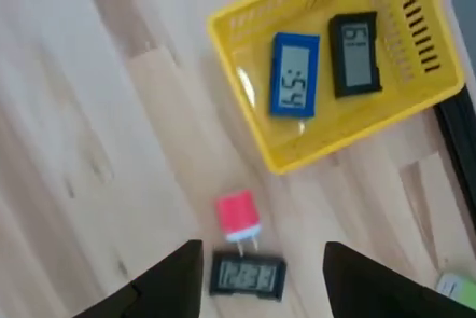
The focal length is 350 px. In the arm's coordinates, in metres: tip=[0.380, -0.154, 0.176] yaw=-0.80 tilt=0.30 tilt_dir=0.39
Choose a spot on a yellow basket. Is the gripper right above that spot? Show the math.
Yellow basket: pixel (421, 75)
Going straight down, the gripper lands at: (223, 202)
Offset right in the image: about 0.152 m
Offset up in the image: about 0.099 m
Image right, in the arm's axes = (cos(yaw), sin(yaw)) = (cos(-0.80), sin(-0.80)) = (0.697, -0.717)
Image up, in the arm's axes = (-sin(yaw), cos(yaw)) = (0.717, 0.697)
Move = offset right * image right + offset up * image up = 0.152 * (0.697, -0.717) + 0.099 * (0.717, 0.697) = (0.177, -0.040) m
New position = tip + move = (0.380, -0.154) + (0.177, -0.040) = (0.557, -0.194) m
Distance to move = sqrt(0.177^2 + (-0.040)^2) = 0.181 m
Lined up (within 0.02 m)? 0.181 >= 0.02, so no
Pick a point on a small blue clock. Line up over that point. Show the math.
Small blue clock: pixel (294, 50)
Going straight down, the gripper lands at: (223, 202)
Offset right in the image: about 0.055 m
Offset up in the image: about 0.118 m
Image right, in the arm's axes = (cos(yaw), sin(yaw)) = (cos(-0.80), sin(-0.80)) = (0.697, -0.717)
Image up, in the arm's axes = (-sin(yaw), cos(yaw)) = (0.717, 0.697)
Move = offset right * image right + offset up * image up = 0.055 * (0.697, -0.717) + 0.118 * (0.717, 0.697) = (0.123, 0.043) m
New position = tip + move = (0.380, -0.154) + (0.123, 0.043) = (0.503, -0.111) m
Distance to move = sqrt(0.123^2 + 0.043^2) = 0.130 m
Lined up to begin with (within 0.02 m)? 0.130 >= 0.02, so no
